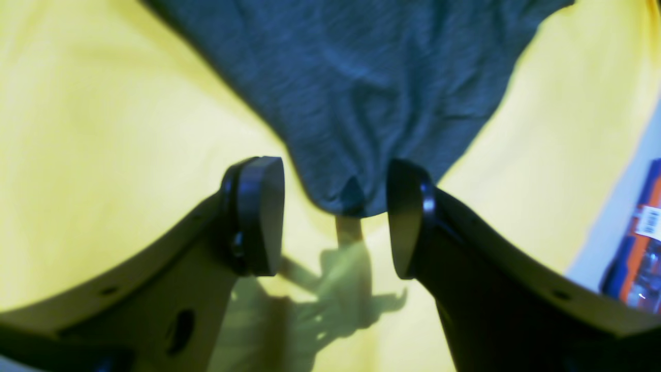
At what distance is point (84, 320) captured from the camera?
0.141 ft

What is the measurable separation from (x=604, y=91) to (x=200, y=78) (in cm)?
34.5

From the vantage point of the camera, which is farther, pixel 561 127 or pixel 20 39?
pixel 561 127

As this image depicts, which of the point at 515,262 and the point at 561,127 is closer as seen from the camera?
the point at 515,262

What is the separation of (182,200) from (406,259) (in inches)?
4.02

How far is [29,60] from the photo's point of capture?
0.104 meters

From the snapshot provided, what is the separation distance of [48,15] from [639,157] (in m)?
0.489

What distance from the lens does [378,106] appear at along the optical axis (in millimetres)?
163

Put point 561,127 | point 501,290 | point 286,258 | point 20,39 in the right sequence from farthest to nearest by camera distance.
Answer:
point 561,127 → point 286,258 → point 20,39 → point 501,290

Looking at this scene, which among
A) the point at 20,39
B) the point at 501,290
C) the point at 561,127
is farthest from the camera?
the point at 561,127

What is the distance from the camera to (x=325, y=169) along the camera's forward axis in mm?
154

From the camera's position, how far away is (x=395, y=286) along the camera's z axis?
19.1cm

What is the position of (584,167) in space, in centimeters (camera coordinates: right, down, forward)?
(23.7, -1.7, 26.2)

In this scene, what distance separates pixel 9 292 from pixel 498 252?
0.177 metres

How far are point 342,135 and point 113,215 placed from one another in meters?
0.113

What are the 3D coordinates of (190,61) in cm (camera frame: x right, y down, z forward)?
(-6.2, -5.6, 12.6)

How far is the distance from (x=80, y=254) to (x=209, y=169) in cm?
6.3

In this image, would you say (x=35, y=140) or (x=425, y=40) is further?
(x=425, y=40)

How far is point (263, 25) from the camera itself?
0.442 feet

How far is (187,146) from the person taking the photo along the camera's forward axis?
0.423ft

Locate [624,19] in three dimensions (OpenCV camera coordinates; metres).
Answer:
(0.278, -0.158, 0.261)

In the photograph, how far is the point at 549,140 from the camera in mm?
235

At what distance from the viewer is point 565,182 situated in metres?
0.252
